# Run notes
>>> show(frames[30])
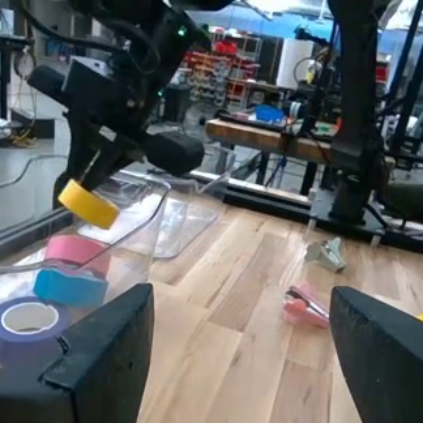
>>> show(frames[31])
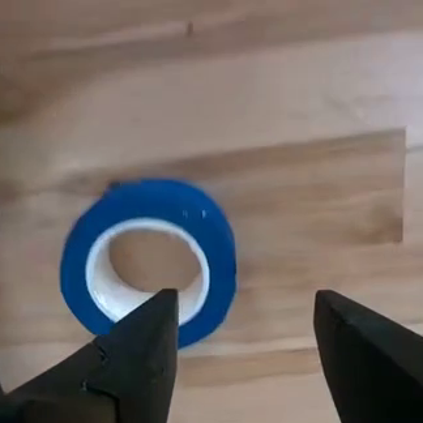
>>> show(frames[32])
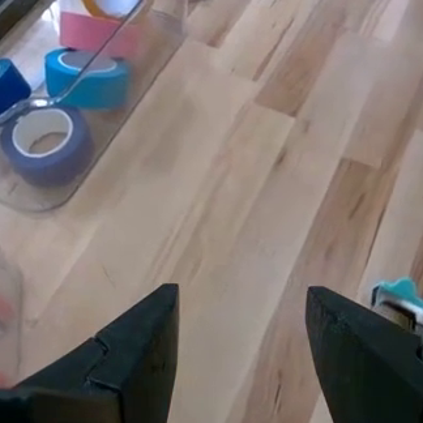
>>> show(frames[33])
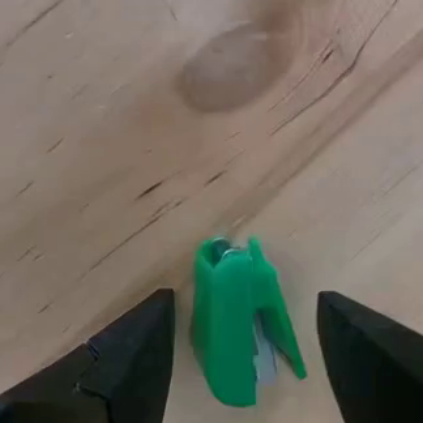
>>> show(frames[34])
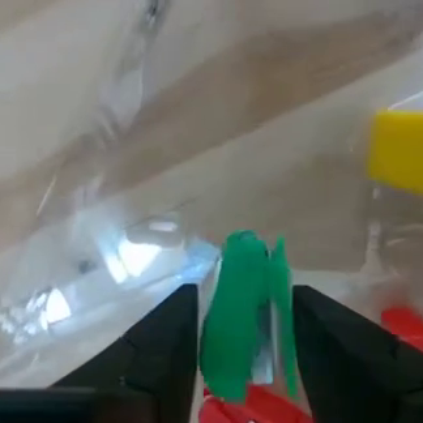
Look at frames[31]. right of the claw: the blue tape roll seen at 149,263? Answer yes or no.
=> No.
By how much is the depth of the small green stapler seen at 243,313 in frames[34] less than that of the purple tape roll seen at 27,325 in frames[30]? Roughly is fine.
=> 0.23 m.
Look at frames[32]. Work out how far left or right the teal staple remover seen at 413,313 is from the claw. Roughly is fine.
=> Right 0.11 m.
